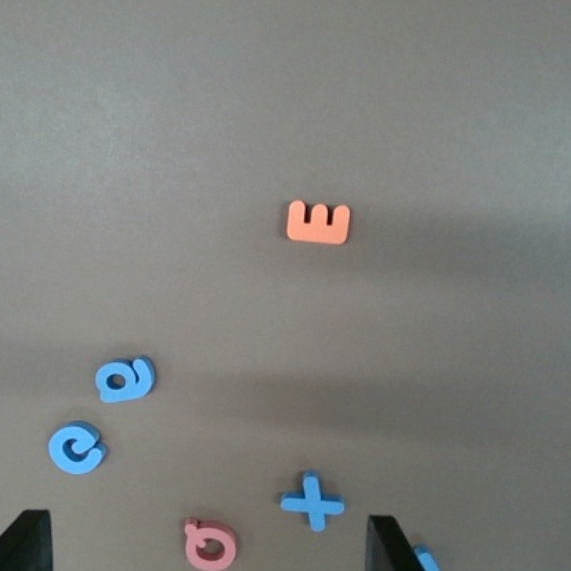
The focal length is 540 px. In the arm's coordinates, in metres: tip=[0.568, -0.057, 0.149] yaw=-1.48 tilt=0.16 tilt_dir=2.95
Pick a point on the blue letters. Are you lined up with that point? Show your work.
Blue letters: pixel (127, 380)
Going straight down, the gripper lands at: (237, 380)
Offset right in the image: about -0.063 m
Offset up in the image: about 0.003 m
Image right, in the arm's axes = (cos(yaw), sin(yaw)) = (cos(-1.48), sin(-1.48)) = (0.091, -0.996)
Image up, in the arm's axes = (-sin(yaw), cos(yaw)) = (0.996, 0.091)
Move = offset right * image right + offset up * image up = -0.063 * (0.091, -0.996) + 0.003 * (0.996, 0.091) = (-0.003, 0.063) m
Target = tip + move = (0.568, -0.057) + (-0.003, 0.063) = (0.565, 0.006) m
Distance to move = sqrt((-0.003)^2 + 0.063^2) = 0.063 m
Lined up (within 0.02 m)? 0.063 >= 0.02, so no
